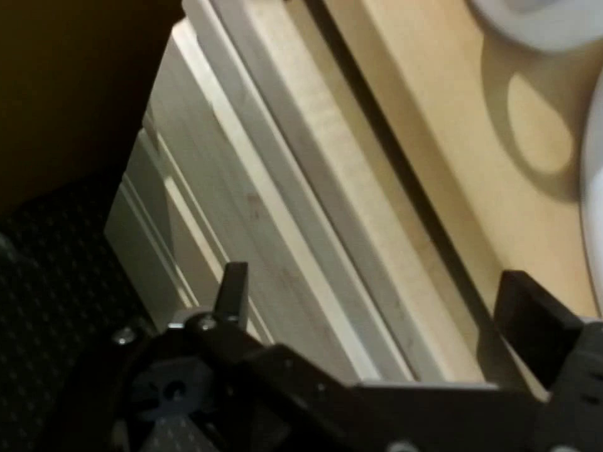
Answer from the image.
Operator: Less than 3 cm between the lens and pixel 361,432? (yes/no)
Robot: No
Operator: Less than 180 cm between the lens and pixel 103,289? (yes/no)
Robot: Yes
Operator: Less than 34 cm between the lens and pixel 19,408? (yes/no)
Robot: No
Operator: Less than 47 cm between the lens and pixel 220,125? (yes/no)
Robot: Yes
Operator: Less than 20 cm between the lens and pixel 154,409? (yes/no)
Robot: Yes
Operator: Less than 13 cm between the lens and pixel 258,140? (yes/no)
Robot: No
